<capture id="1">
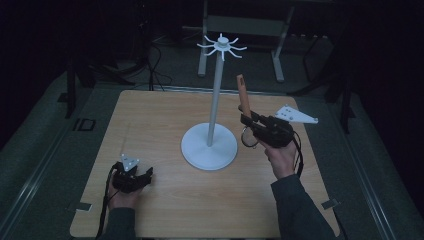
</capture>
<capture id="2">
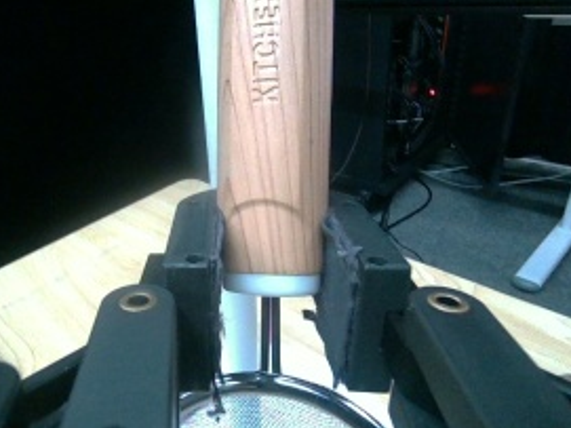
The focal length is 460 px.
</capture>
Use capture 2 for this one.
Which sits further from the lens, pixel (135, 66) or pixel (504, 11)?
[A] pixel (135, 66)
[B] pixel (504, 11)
A
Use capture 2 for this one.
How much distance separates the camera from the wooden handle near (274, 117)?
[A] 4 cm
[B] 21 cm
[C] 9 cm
C
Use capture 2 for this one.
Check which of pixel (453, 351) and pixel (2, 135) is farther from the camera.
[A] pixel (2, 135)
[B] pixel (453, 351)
A
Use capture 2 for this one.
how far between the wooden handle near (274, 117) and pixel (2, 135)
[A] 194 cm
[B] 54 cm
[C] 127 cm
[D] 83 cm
C
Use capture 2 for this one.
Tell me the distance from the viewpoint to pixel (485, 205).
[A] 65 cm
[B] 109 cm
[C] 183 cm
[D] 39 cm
C
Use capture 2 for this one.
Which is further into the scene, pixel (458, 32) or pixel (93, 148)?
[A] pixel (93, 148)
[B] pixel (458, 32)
B
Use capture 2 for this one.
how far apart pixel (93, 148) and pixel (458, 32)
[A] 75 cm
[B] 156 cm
B
